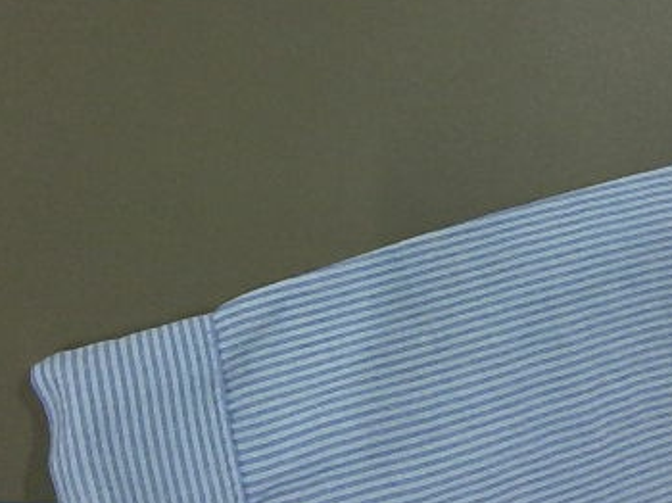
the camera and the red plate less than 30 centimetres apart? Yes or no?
No red plate in this image.
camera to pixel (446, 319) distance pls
~23.3 centimetres.
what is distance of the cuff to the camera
~21.5 centimetres.
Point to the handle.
Not visible.
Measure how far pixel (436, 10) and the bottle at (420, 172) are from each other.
No bottle in view.
